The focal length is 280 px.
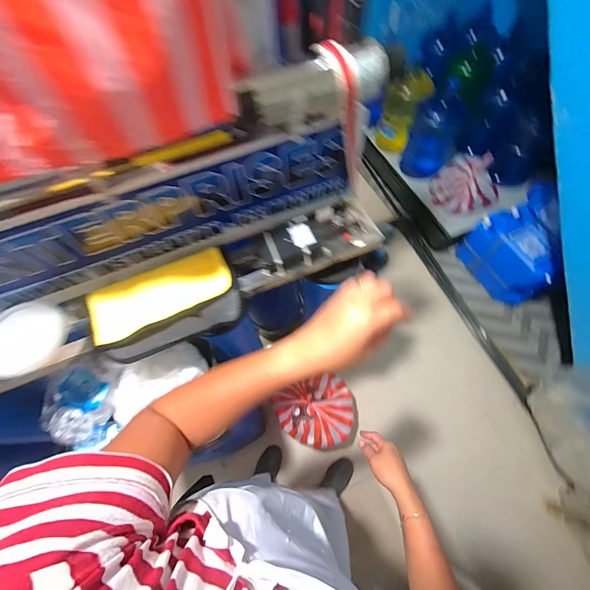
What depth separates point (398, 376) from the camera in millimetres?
1491

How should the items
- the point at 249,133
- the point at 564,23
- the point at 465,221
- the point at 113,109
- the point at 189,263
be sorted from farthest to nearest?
the point at 465,221
the point at 564,23
the point at 189,263
the point at 249,133
the point at 113,109

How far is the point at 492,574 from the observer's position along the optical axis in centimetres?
109.9

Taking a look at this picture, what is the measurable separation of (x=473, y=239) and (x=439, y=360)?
26.21 inches

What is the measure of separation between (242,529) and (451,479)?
4.562 feet

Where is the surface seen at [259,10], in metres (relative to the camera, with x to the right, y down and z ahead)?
(-0.045, -0.356, 0.352)

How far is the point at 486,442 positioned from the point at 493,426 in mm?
78

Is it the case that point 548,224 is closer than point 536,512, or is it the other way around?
point 536,512

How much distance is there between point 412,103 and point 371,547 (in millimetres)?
2066

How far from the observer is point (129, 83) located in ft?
0.772

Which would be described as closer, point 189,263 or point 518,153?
point 189,263

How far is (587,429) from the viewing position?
3.057 ft

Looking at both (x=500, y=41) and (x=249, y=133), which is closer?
(x=249, y=133)

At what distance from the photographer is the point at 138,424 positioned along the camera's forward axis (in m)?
0.323

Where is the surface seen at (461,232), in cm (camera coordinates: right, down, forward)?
(90.3, -34.0, 152.0)

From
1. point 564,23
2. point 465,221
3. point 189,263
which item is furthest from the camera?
point 465,221

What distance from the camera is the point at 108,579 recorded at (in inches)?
6.56

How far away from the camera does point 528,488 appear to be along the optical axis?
1.145m

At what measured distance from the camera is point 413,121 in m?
1.568

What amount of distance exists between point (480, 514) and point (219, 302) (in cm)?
147.5

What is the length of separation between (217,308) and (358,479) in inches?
44.47

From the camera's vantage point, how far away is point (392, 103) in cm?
157.8

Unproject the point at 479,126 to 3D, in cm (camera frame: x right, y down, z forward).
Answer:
(108.3, -98.7, 164.8)
